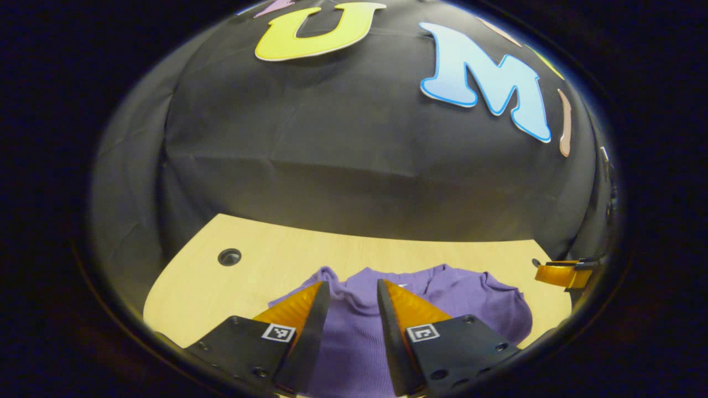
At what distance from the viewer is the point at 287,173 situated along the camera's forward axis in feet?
1.24

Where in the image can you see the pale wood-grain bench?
(209,288)

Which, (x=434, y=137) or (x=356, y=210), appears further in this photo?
(x=356, y=210)

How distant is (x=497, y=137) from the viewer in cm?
24.6

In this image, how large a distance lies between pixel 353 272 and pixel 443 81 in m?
0.45

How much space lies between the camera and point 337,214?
420 millimetres

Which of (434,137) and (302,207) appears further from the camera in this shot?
(302,207)

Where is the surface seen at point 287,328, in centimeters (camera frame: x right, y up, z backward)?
(-3.3, -7.2, -6.3)

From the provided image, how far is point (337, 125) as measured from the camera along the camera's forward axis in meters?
0.32

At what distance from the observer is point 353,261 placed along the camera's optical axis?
1.101 feet

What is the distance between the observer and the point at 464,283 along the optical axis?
261 mm

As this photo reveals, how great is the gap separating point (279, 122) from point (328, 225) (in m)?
0.30

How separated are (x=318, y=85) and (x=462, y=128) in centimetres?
29.5

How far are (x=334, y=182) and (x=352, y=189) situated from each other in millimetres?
43

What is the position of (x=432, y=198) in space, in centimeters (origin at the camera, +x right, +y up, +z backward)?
(17.4, 1.3, -36.7)

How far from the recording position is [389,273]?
0.30 meters

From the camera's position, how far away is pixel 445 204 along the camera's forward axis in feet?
1.22

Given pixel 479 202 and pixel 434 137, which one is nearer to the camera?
pixel 434 137
